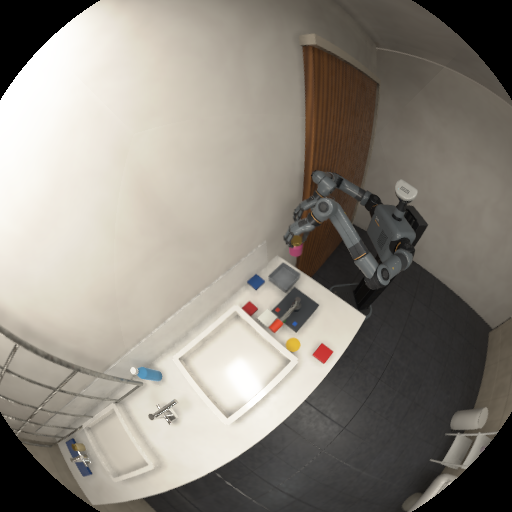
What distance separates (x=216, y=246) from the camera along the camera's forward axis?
0.755m

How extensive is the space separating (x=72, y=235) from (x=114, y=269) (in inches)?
7.21

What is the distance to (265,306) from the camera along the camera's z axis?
3.244 feet

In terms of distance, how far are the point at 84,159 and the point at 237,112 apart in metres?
0.480

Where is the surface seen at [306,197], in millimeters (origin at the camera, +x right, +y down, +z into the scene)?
(309, -358, 1037)

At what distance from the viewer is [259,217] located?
2.834ft

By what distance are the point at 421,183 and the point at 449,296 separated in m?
1.748

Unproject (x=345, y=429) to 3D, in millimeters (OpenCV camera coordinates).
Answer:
(830, 1610, 966)

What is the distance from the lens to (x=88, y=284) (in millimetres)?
391

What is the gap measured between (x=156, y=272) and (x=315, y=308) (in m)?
0.792

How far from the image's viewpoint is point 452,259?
1.439m

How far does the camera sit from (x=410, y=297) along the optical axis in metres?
1.705

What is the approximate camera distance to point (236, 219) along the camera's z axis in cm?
75.7

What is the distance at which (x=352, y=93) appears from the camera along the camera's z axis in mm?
732

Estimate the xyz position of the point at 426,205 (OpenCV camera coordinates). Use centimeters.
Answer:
(215.1, -63.7, 149.1)

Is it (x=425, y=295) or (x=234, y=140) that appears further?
(x=425, y=295)

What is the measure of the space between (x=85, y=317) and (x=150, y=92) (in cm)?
72.9

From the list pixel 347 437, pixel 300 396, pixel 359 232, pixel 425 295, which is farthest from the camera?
pixel 359 232

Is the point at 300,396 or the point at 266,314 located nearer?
the point at 300,396

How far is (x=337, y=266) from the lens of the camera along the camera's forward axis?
216.3 cm

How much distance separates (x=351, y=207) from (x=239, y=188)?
179.8 centimetres

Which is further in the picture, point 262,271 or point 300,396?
point 262,271

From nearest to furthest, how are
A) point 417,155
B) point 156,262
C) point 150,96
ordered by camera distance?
point 150,96, point 156,262, point 417,155
